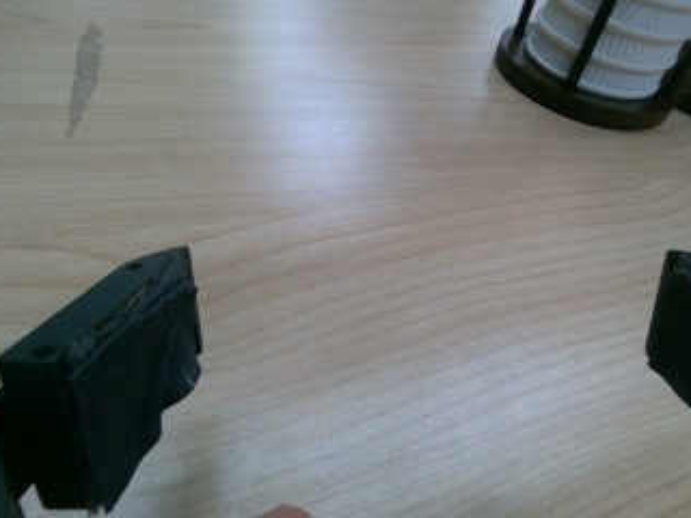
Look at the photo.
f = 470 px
Of pixel <685, 443> and pixel <530, 147>, nearest the camera position is pixel <685, 443>.
Of pixel <134, 255> and pixel <404, 478>, the one sitting further away is pixel <134, 255>.
Measured from the camera, the farther of pixel <366, 428> and pixel <191, 242> is pixel <191, 242>.
Going straight from pixel <134, 255> to pixel <685, 443> covers 17.0 centimetres.
Pixel <119, 257> has a depth from the camera of 14.5 centimetres.
The segment joining pixel <119, 257> and pixel <530, 147> has a length of 18.0 centimetres.
